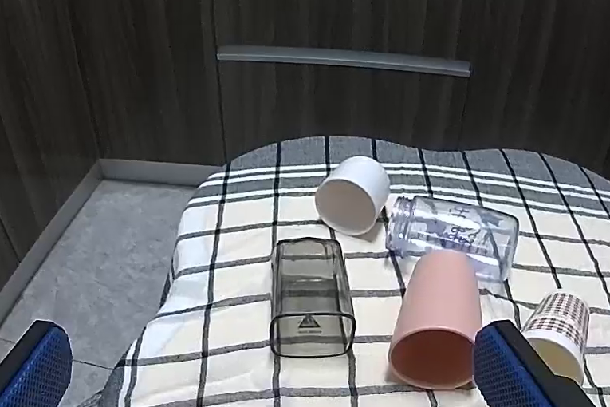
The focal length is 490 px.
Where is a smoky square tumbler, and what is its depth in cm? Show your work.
Location: (312, 299)
Edge pixels: (270, 297), (351, 297)
Apparent size = 351 − 270 = 81 px
Real size ≈ 7.6 cm
Depth = focal length × real size / apparent size = 490 × 7.6 / 81 = 46.0 cm
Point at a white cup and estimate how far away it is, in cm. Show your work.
Location: (352, 195)
Edge pixels: (329, 227), (382, 166)
Apparent size = √((382 − 329)² + (227 − 166)²) = 81 px
Real size ≈ 8.7 cm
Depth = focal length × real size / apparent size = 490 × 8.7 / 81 = 52.6 cm
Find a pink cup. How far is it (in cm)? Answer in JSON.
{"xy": [434, 321], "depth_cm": 33.9}
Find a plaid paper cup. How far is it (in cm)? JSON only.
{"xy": [557, 335], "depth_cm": 31.6}
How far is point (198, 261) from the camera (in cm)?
49.6
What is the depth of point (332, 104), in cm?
117.7
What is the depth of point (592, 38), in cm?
93.3
